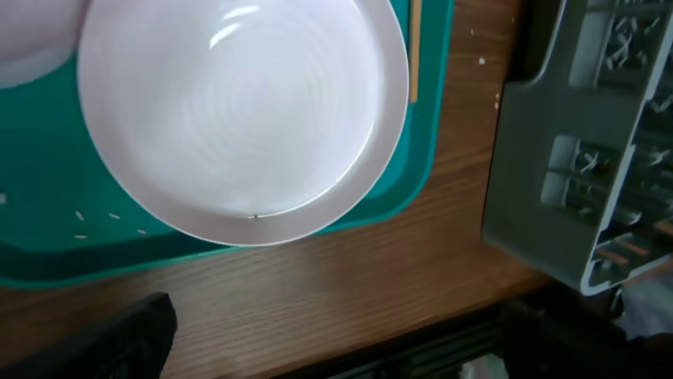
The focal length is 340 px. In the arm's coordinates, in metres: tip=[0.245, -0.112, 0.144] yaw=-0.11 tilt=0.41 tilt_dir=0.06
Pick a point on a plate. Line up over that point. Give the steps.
Plate: at (243, 117)
Going straight down, the gripper lands at: (245, 160)
Offset right in the picture ≈ 0.002 m
Offset up in the picture ≈ 0.028 m
Picture right, in the arm's axes = (cos(yaw), sin(yaw)) = (cos(-0.11), sin(-0.11)) = (0.994, -0.110)
Picture up, in the arm's axes = (-sin(yaw), cos(yaw)) = (0.110, 0.994)
Move = offset right × picture right + offset up × picture up = 0.002 × (0.994, -0.110) + 0.028 × (0.110, 0.994) = (0.005, 0.028) m
New position = tip + move = (0.245, -0.112) + (0.005, 0.028) = (0.250, -0.084) m
Distance to move = √(0.005² + 0.028²) = 0.028 m
Lined up to begin with (within 0.02 m)? 0.028 ≥ 0.02, so no
